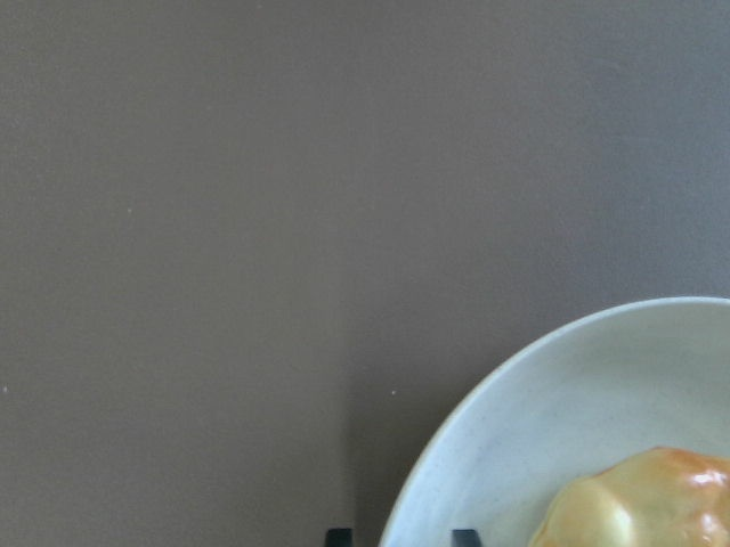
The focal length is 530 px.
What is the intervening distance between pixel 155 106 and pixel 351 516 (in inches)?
5.85

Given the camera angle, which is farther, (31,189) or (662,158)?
(662,158)

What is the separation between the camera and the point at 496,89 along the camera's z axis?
0.192m

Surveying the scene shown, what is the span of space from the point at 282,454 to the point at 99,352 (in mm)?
65

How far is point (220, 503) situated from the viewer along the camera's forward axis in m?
0.163

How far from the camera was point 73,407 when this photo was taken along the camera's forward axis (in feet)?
0.533

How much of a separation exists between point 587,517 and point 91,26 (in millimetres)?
222

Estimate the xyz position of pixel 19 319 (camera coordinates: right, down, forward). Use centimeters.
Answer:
(-10.7, 1.3, 16.4)

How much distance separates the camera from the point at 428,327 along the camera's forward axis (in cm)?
17.7

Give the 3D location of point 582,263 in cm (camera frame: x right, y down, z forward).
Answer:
(7.6, -0.5, 18.7)

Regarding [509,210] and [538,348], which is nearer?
[538,348]

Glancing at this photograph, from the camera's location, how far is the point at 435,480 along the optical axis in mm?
157

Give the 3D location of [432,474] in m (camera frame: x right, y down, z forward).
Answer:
(0.020, 0.058, 0.156)

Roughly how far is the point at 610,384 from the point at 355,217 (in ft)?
0.326

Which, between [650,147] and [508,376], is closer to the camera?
[508,376]

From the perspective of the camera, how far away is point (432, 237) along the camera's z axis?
182mm

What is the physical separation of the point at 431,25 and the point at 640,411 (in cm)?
15.2

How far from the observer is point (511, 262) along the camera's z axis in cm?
18.4

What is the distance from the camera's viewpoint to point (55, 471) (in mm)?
160

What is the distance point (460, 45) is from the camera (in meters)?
0.193

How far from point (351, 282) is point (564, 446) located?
85 millimetres
